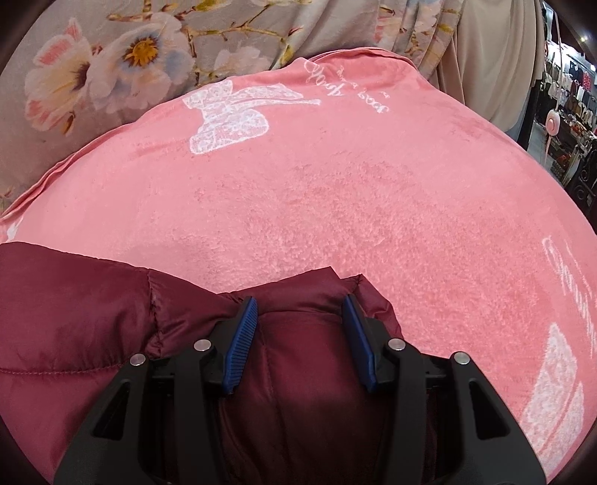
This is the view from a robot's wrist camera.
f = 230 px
what depth is the spot at (308, 90) at -> 37.9 cm
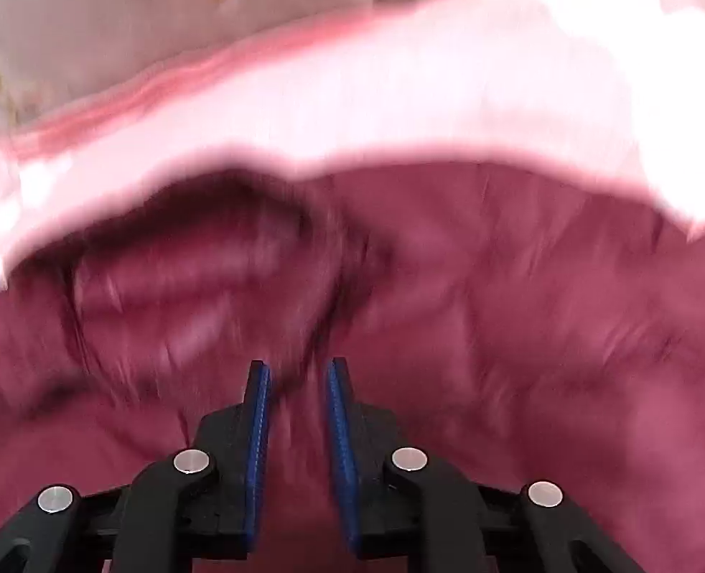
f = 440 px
what depth is the spot at (150, 36) at -> 31.7 cm
